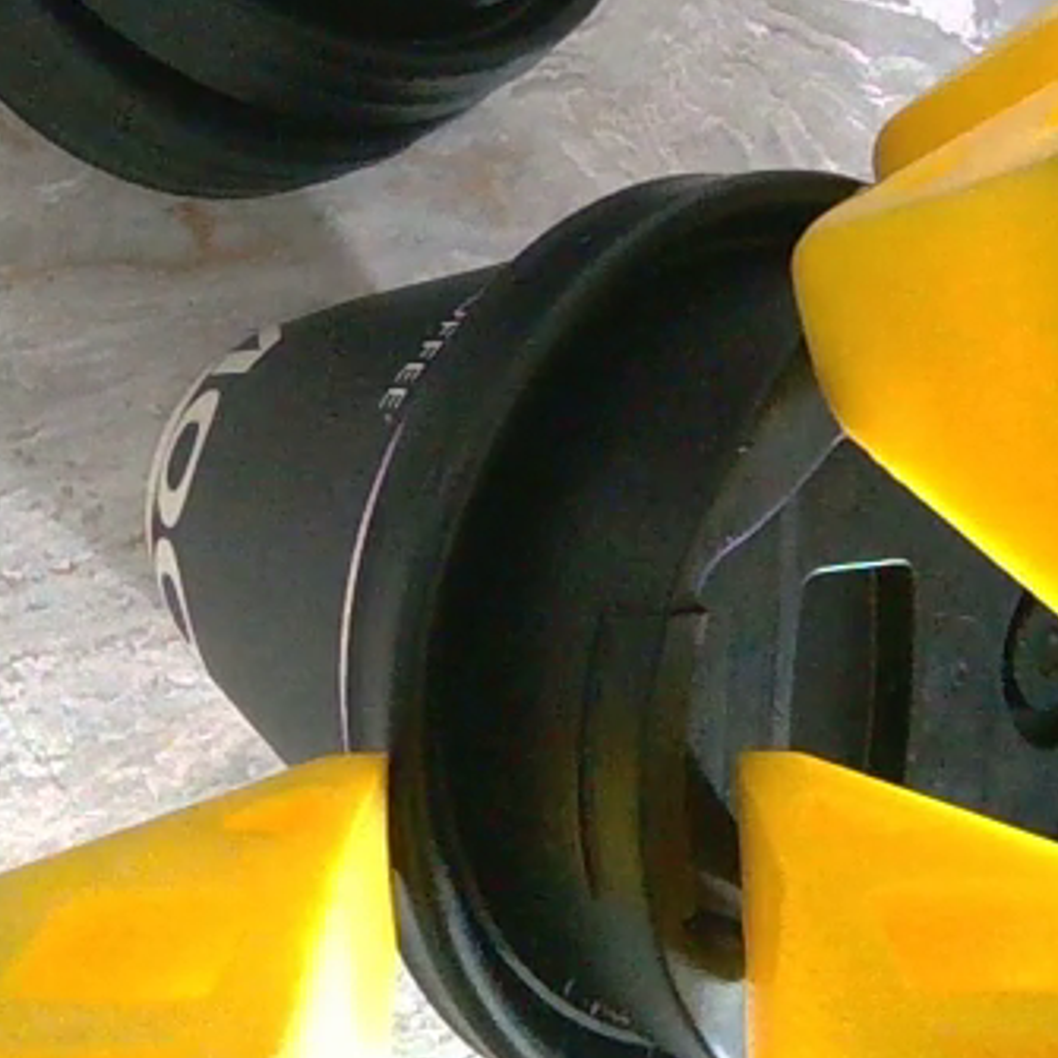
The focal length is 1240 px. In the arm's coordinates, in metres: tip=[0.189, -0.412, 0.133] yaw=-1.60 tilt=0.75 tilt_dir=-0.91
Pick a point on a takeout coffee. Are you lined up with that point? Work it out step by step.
Takeout coffee: at (465, 551)
Spot straight below the gripper: (560, 828)
Gap right in the picture ≈ -0.005 m
Gap up in the picture ≈ 0.021 m
Picture right, in the arm's axes = (cos(yaw), sin(yaw)) = (cos(-1.60), sin(-1.60)) = (-0.029, -1.000)
Picture up, in the arm's axes = (-sin(yaw), cos(yaw)) = (1.000, -0.029)
Move = gap right × picture right + gap up × picture up = -0.005 × (-0.029, -1.000) + 0.021 × (1.000, -0.029) = (0.021, 0.004) m
Goal = tip + move = (0.189, -0.412) + (0.021, 0.004) = (0.210, -0.408) m
Distance to move = √(0.021² + 0.004²) = 0.021 m
Lined up (within 0.02 m)? 0.021 ≥ 0.02, so no
